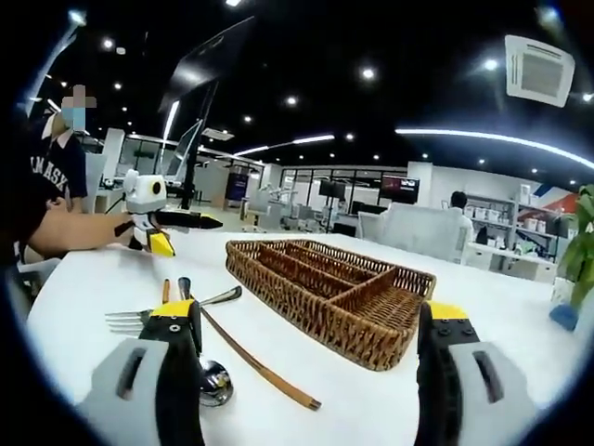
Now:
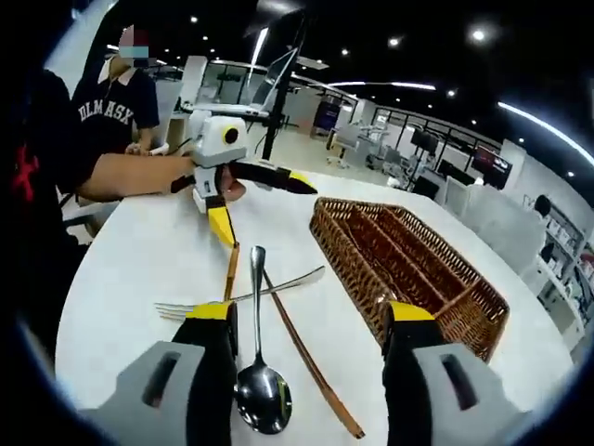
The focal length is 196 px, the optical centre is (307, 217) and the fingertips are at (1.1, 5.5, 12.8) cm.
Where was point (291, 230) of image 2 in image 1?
[209, 268]
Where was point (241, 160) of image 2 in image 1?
[164, 209]
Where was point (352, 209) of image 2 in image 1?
[260, 248]
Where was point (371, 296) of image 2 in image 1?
[287, 299]
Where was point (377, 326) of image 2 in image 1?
[295, 319]
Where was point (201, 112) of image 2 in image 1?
[132, 173]
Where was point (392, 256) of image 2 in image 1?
[300, 271]
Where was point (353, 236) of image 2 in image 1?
[265, 268]
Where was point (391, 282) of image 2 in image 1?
[303, 287]
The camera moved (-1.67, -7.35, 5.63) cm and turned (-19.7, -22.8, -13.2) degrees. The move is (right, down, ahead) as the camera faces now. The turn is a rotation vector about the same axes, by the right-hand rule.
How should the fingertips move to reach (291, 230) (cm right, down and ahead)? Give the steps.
Match in image 1: (209, 268)
Lens distortion: too large to triangulate
Estimated depth ≈ 32.2 cm
Right of the camera = (x - centre x) · depth / focal length = (291 - 307) · 32.2 / 196 = -2.6 cm
Down from the camera = (y - centre y) · depth / focal length = (230 - 217) · 32.2 / 196 = 2.1 cm
From the fingertips = (right, down, depth) - fingertips = (-2.6, 2.1, 32.2) - (1.1, 5.5, 12.8) = (-3.7, -3.4, 19.4) cm
If I closed now, would that point be between the fingertips? no
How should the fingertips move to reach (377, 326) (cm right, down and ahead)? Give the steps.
Match in image 1: (295, 319)
Lens distortion: too large to triangulate
Estimated depth ≈ 17.6 cm
Right of the camera ≈ 7.4 cm
Down from the camera ≈ 11.6 cm
From the fingertips = (right, down, depth) - fingertips = (7.4, 11.6, 17.6) - (1.1, 5.5, 12.8) = (6.3, 6.1, 4.8) cm
If I closed now, would that point be between the fingertips? no
